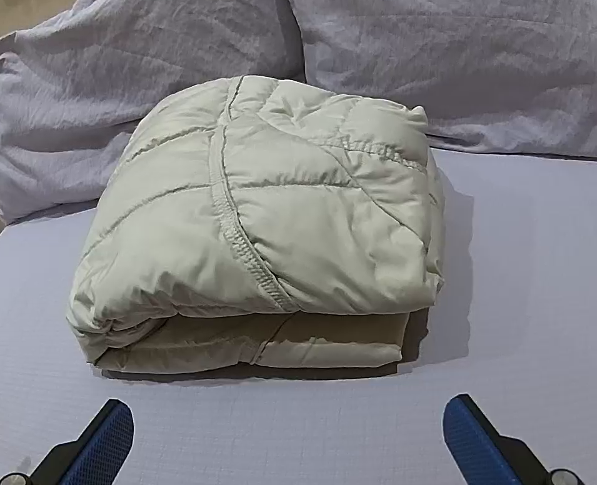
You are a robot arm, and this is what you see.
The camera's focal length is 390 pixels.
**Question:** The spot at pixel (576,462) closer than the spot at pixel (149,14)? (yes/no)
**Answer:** Yes

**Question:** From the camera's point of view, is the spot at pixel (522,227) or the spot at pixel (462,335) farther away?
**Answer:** The spot at pixel (522,227), I'd say.

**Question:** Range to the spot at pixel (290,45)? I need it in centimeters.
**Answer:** That's 39.5 cm.

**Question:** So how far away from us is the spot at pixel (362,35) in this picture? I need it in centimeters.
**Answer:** It's about 34.4 cm away.

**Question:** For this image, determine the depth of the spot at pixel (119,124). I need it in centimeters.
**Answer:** Maybe 43.6 cm.

